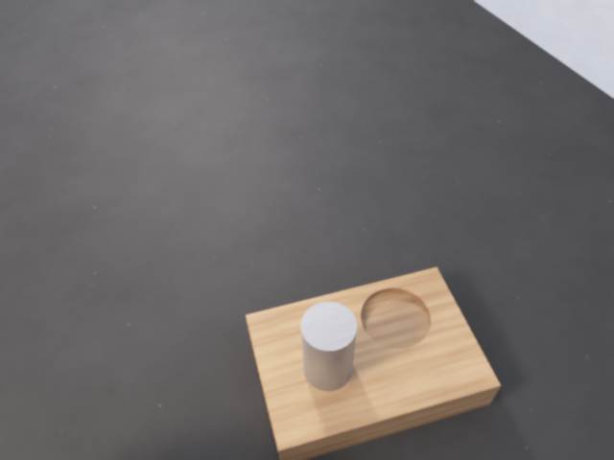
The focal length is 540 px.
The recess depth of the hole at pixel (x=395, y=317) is 0.5 cm.
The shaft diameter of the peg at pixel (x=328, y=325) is 2.6 cm.
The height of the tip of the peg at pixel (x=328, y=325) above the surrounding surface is 4.4 cm.
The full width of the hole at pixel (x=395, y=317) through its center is 3.9 cm.
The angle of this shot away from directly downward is 40°.
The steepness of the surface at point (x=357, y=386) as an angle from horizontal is 0°.
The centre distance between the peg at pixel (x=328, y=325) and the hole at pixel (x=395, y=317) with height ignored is 4.9 cm.
